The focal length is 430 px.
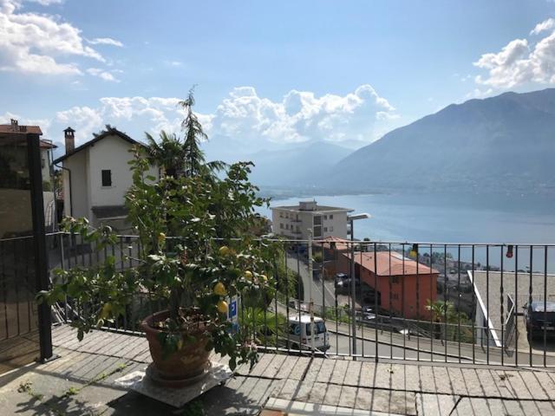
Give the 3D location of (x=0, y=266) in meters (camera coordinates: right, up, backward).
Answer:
(-2.41, -0.51, -3.79)

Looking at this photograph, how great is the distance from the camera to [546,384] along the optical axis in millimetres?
3377

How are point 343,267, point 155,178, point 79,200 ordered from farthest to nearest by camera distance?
1. point 79,200
2. point 343,267
3. point 155,178

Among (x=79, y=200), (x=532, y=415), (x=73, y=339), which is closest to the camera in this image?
(x=532, y=415)

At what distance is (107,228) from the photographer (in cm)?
308

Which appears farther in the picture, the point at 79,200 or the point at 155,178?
the point at 79,200

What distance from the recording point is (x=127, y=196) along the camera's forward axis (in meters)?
3.41

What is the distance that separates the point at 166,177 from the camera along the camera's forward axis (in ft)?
12.0

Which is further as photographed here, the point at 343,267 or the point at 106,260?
the point at 343,267

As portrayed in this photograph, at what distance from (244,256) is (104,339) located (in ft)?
8.59

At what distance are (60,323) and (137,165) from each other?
2838 mm

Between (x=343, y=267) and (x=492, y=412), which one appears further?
(x=343, y=267)

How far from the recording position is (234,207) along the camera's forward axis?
3.58 meters

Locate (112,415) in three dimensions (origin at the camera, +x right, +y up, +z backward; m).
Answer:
(-1.16, -1.46, -3.06)

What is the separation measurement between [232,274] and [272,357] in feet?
5.61

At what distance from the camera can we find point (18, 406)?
3189mm

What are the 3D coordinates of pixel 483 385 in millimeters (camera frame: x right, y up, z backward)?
(1605, -1382, -3389)

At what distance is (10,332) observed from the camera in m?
3.88

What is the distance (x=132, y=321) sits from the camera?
462cm

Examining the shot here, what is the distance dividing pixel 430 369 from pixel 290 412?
1.40 meters

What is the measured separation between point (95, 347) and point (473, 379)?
3554mm

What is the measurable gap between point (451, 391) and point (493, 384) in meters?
0.38

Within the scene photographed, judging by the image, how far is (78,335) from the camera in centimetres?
320
